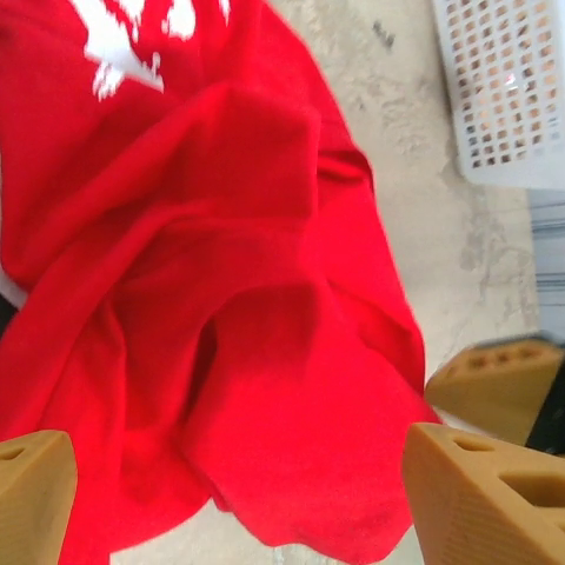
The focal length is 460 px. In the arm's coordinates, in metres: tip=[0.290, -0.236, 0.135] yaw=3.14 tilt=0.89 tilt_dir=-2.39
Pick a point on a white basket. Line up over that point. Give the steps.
White basket: at (526, 61)
Spot straight below the gripper: (34, 388)
Offset right in the picture ~ 0.334 m
Offset up in the picture ~ 0.235 m
Picture right, in the arm's axes = (cos(yaw), sin(yaw)) = (cos(3.14), sin(3.14)) = (-1.000, 0.002)
Picture up, in the arm's axes = (-sin(yaw), cos(yaw)) = (-0.002, -1.000)
Move = offset right * picture right + offset up * picture up = 0.334 * (-1.000, 0.002) + 0.235 * (-0.002, -1.000) = (-0.334, -0.234) m
Goal = tip + move = (0.290, -0.236) + (-0.334, -0.234) = (-0.044, -0.470) m
Length of the move = sqrt((-0.334)**2 + (-0.234)**2) = 0.408 m
Lined up before the move (within 0.02 m)? 0.408 >= 0.02, so no
